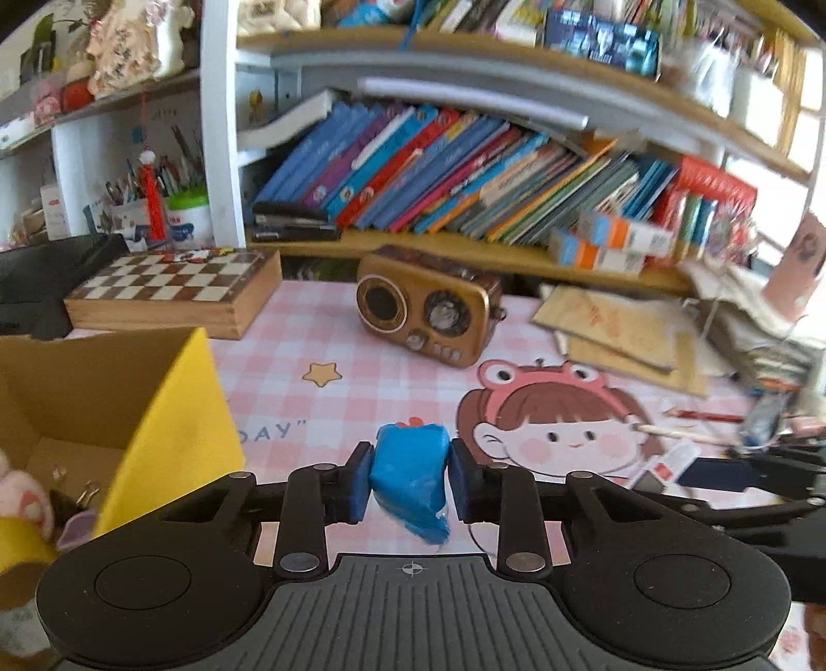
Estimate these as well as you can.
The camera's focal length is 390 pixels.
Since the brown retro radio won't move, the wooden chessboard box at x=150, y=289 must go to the right in the image to meet it.
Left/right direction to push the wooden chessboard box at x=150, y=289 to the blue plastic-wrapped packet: right.
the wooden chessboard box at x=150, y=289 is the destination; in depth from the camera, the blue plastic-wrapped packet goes farther
